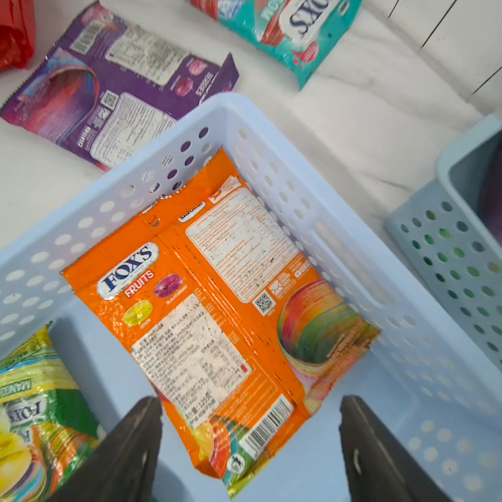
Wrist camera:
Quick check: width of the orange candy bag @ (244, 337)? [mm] 166 millimeters
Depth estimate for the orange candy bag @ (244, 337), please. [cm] 17.9 centimeters
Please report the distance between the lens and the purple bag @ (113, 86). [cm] 24.1 centimeters
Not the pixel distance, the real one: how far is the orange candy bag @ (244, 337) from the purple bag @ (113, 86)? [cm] 22.4 centimeters
